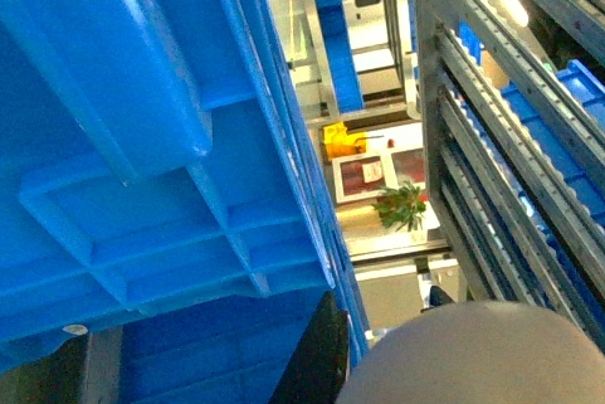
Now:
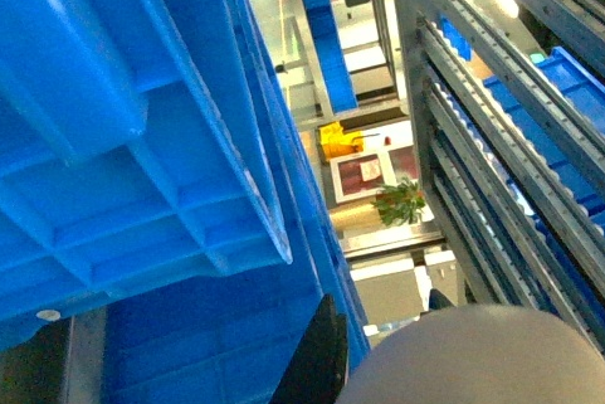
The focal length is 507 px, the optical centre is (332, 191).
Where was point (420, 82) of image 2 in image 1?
[435, 89]
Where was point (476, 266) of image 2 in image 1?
[480, 276]
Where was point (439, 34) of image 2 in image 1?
[457, 41]
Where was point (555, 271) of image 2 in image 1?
[566, 288]
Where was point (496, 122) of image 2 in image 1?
[513, 135]
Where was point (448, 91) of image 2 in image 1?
[463, 99]
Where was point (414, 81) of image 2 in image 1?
[429, 87]
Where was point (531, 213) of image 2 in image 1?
[543, 227]
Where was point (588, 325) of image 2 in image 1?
[598, 345]
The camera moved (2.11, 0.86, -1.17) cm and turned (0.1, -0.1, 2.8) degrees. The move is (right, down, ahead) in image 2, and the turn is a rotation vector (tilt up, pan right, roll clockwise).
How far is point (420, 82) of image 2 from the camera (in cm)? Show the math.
Match in image 1: (435, 89)
Lens distortion: small
Without the rotation = (435, 89) rotated by (-0.1, 0.1, -2.8) degrees = (431, 85)
Shift in x = 431 − 420 = 11 px
Pixels from centre = 431 − 332 = 99 px
Depth = (focal length × move right − pixels from centre × move ahead) / shift = (507 × 2.11 − 99 × (-1.17)) / 11 = (1069.77 − (-115.83)) / 11 = 1185.6 / 11 = 107.8 cm
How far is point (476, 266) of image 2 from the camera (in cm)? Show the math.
Match in image 1: (480, 276)
Lens distortion: small
Without the rotation = (480, 276) rotated by (-0.1, 0.1, -2.8) degrees = (485, 270)
Shift in x = 485 − 476 = 9 px, too small to triangulate
Estimated depth ≈ 118.5 cm
